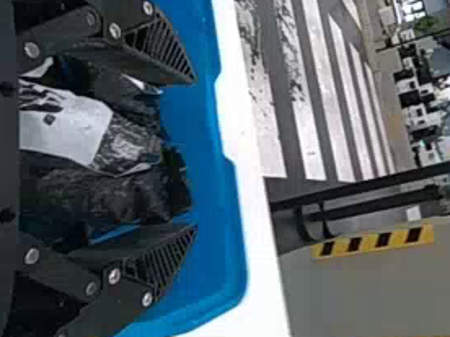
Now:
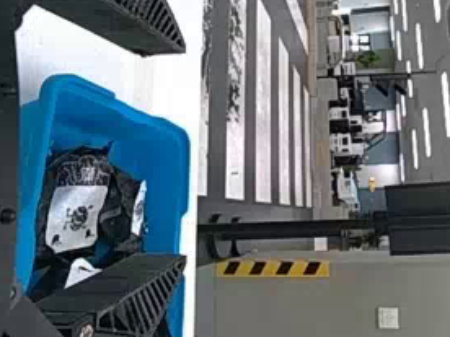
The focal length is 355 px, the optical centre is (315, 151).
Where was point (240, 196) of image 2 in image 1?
[321, 176]
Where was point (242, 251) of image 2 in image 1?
[335, 232]
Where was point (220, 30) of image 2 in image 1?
[267, 9]
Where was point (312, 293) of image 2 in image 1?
[419, 263]
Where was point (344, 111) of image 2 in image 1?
[412, 82]
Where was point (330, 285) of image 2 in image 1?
[438, 251]
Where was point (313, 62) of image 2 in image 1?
[369, 37]
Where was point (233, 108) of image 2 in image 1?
[296, 87]
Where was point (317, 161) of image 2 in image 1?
[394, 136]
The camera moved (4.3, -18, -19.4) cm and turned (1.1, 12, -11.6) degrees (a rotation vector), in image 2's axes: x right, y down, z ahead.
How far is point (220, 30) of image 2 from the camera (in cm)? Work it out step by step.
Match in image 1: (267, 9)
Lens distortion: small
Corrected for the turn = (267, 9) rotated by (-1.1, -12, 11.6) degrees = (220, -4)
Shift in y = -4 − 30 = -34 px
Pixels from centre = -4 − 151 = -155 px
Depth = (focal length × move down − pixels from centre × move ahead) / shift = (355 × (-18) − (-155) × (-19.4)) / (-34) = (-6390 − 3007) / (-34) = -9397 / (-34) = 276.4 cm
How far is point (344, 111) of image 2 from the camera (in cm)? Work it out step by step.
Match in image 1: (412, 82)
Lens distortion: small
Corrected for the turn = (412, 82) rotated by (-1.1, -12, 11.6) degrees = (346, 104)
Shift in y = 104 − 111 = -7 px, too small to triangulate
Estimated depth ≈ 993.1 cm
